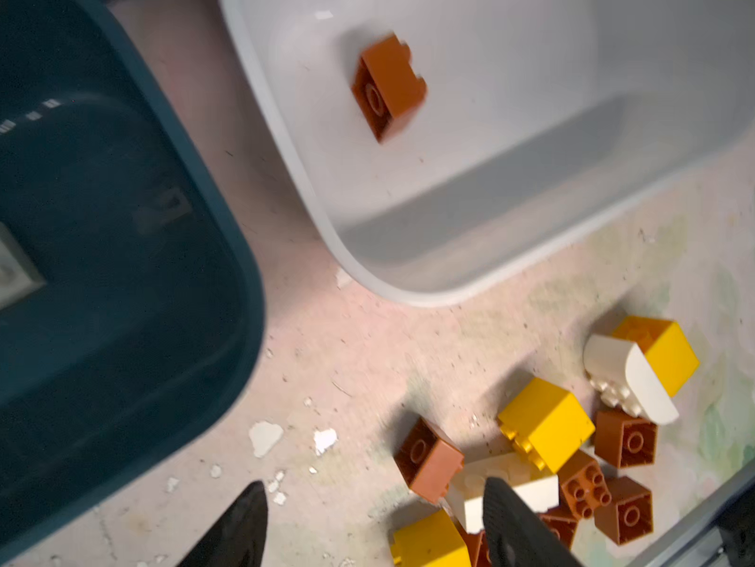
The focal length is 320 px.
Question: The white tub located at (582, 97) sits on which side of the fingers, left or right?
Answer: right

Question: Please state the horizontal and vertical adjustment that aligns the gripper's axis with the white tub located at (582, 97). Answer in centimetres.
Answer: right by 14.1cm and up by 11.0cm

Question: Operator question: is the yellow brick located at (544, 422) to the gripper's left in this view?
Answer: no

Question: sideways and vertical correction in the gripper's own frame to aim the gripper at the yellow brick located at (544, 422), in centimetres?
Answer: right by 10.7cm and down by 5.9cm

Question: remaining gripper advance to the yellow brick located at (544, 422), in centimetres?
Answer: approx. 8.3cm

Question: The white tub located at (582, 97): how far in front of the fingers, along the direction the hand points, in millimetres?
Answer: approx. 183mm

